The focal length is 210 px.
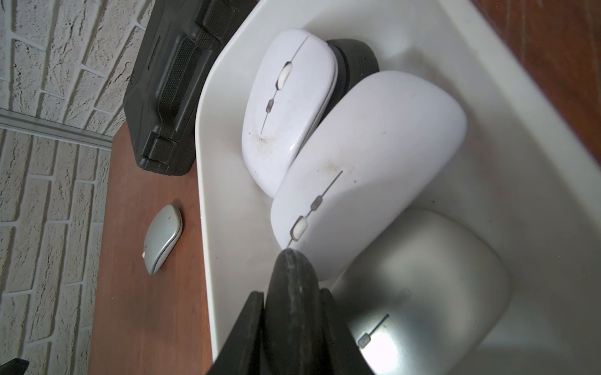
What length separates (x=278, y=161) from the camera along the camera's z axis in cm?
14.1

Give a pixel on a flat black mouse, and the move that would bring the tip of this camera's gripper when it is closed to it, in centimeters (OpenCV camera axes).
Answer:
[358, 61], offset (4.2, -12.1, 3.5)

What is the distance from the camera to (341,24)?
147mm

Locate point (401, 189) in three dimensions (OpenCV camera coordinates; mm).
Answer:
(47, 2, 89)

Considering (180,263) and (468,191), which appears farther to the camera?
(180,263)

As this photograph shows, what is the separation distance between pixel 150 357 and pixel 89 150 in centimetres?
66.7

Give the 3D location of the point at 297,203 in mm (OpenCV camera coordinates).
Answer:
(4, 10, 113)

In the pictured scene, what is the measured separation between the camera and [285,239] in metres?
0.117

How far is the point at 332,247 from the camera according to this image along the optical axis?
0.102 metres

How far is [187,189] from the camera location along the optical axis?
296mm

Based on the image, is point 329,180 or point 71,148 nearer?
point 329,180

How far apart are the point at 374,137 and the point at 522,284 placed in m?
0.089

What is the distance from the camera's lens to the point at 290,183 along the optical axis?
0.398 ft

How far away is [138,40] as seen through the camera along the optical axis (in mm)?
420

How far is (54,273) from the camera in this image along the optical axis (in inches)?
21.68

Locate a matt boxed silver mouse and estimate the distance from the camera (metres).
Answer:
(423, 286), 0.097 metres

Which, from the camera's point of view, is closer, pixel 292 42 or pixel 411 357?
pixel 411 357

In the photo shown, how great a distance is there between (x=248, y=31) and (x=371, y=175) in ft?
0.433

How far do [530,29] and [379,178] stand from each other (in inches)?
4.16
